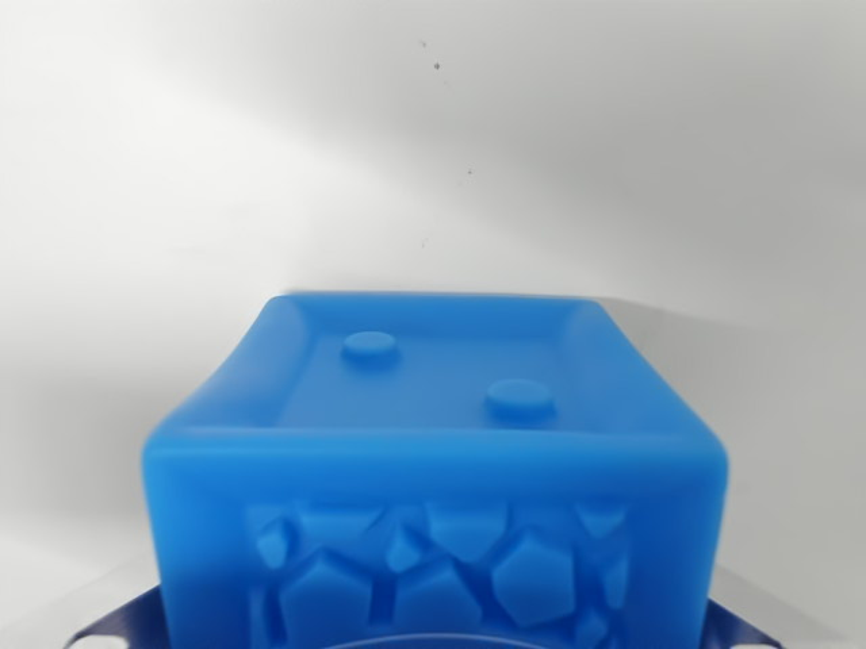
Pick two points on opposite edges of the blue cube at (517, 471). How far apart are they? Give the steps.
True size ≈ 5.7 cm
Opposite edges: (145, 471), (725, 471)
Size in pixels = 725 − 145 = 580 px
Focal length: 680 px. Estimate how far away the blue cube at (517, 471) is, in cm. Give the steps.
Distance = focal length × true size ÷ size in pixels = 680 × 5.7 ÷ 580 = 6.7 cm
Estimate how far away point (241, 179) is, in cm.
10.8
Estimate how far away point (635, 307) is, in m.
0.114
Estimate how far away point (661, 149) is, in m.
0.106
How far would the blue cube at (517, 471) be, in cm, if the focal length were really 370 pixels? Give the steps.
Distance = focal length × true size ÷ size in pixels = 370 × 5.7 ÷ 580 = 3.6 cm
